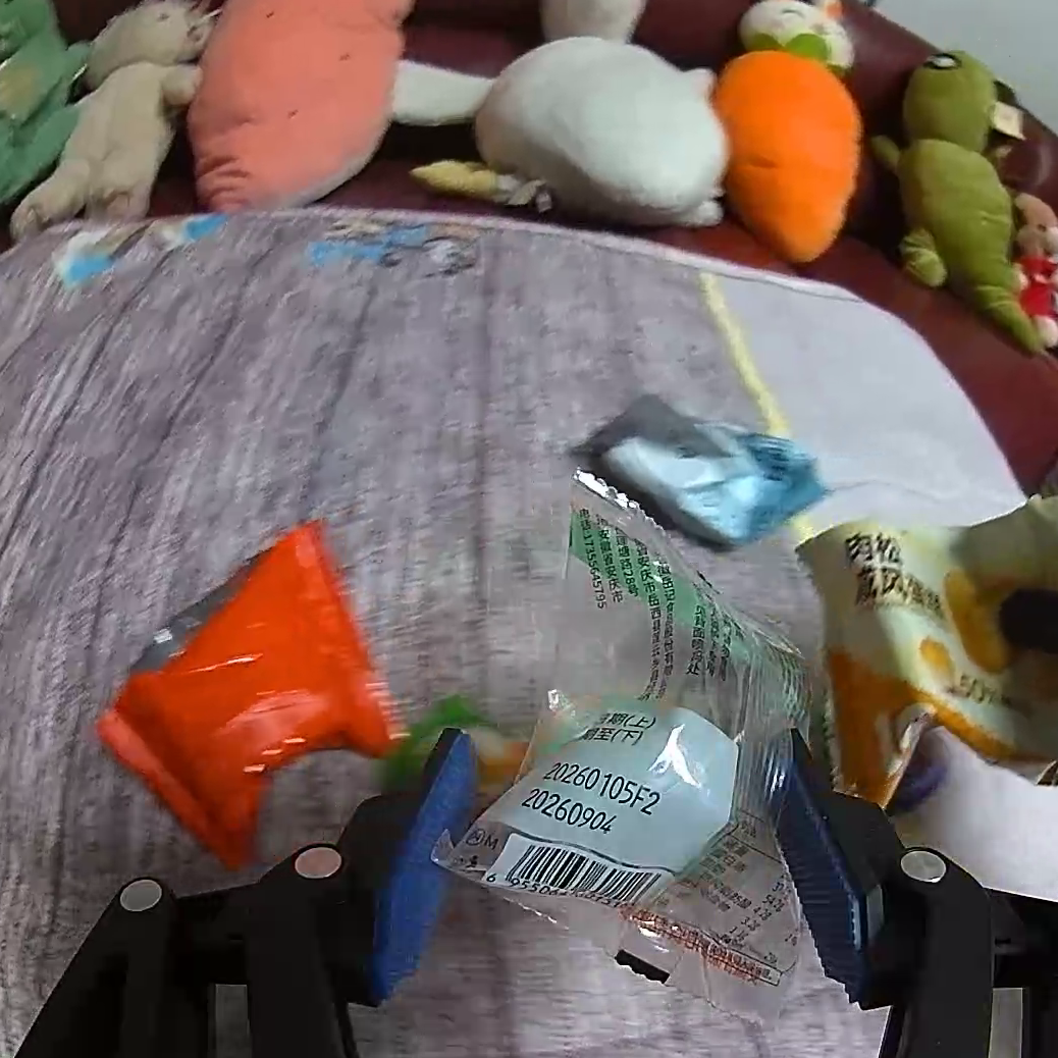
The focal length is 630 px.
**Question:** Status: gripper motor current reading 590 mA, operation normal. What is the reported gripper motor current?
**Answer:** 590 mA

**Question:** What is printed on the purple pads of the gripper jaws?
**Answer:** The pads are blue, not purple, and no print is visible.

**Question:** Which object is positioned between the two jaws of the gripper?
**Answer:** A clear plastic package

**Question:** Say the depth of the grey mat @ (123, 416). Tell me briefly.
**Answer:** 24.1 centimetres from the camera.

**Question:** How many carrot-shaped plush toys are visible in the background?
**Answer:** There is one carrot-shaped plush toy.

